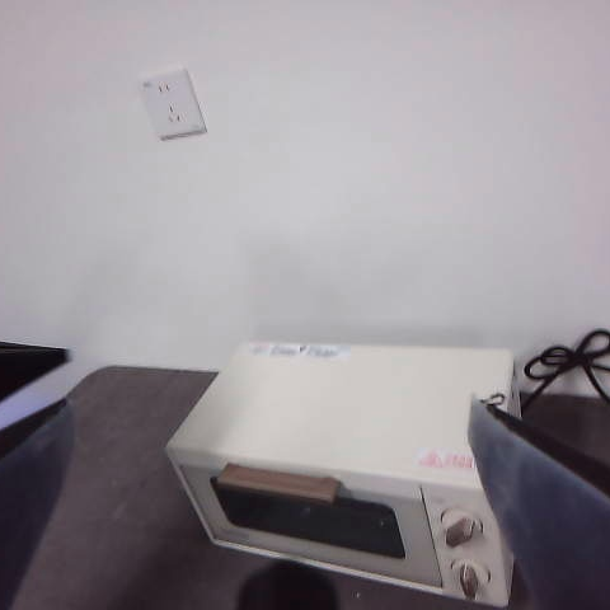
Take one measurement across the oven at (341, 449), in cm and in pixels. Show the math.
Actual size ≈ 26.3 cm
Edges: (337, 570), (346, 346)
Size in pixels = √((346 - 337)² + (570 - 346)²) = 224 px
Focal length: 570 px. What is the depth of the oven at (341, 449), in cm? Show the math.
Distance = focal length × actual size / size in pixels = 570 × 26.3 / 224 = 66.9 cm
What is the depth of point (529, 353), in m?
0.85
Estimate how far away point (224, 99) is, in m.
0.82
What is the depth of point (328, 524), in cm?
62.2
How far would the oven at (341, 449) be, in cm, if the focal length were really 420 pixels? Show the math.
Distance = focal length × actual size / size in pixels = 420 × 26.3 / 224 = 49.3 cm
